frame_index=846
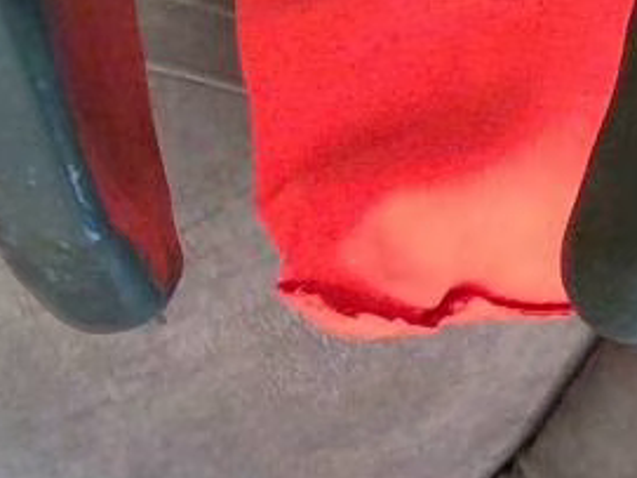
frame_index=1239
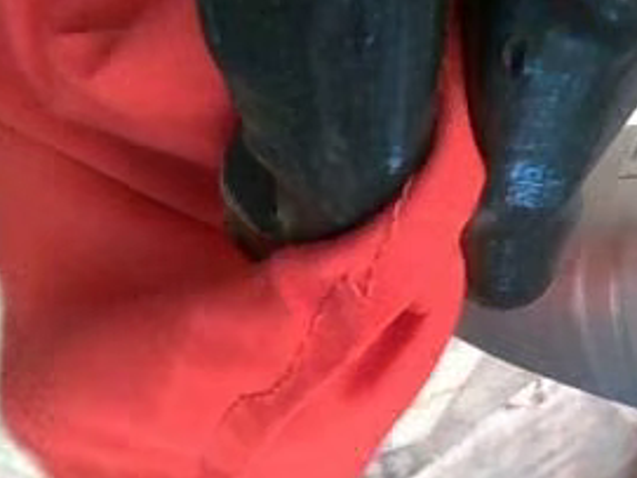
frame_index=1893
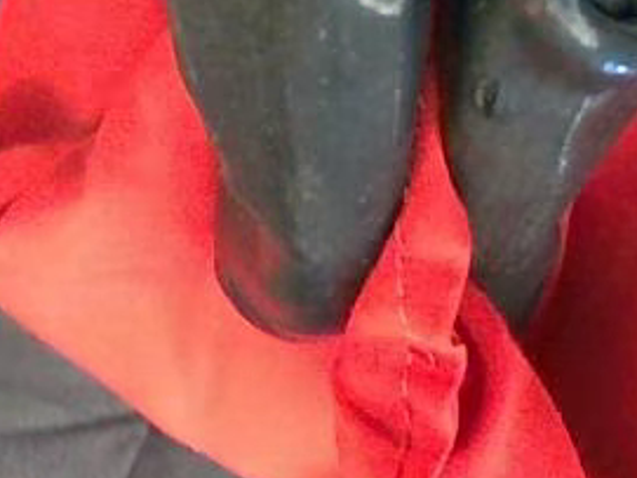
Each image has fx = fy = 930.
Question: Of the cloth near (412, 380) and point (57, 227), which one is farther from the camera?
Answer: Point (57, 227)

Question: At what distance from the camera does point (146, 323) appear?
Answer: 10.9 cm

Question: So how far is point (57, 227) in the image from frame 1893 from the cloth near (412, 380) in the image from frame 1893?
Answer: 5.3 cm

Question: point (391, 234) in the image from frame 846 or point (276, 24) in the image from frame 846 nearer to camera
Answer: Point (391, 234) in the image from frame 846

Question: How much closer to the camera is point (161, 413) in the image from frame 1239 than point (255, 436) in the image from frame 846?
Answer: 30.9 cm

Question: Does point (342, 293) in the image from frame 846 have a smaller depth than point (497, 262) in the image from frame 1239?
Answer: No

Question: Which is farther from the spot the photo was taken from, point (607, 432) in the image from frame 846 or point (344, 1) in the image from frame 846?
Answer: Point (607, 432) in the image from frame 846

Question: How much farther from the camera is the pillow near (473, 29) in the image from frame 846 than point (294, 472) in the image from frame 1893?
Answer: 13.9 cm

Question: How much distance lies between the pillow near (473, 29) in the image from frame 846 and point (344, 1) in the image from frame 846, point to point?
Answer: 4.9 cm

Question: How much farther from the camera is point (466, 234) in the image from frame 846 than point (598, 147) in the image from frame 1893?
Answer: 17.1 cm

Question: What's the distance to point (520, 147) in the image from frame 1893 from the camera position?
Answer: 6.0 cm

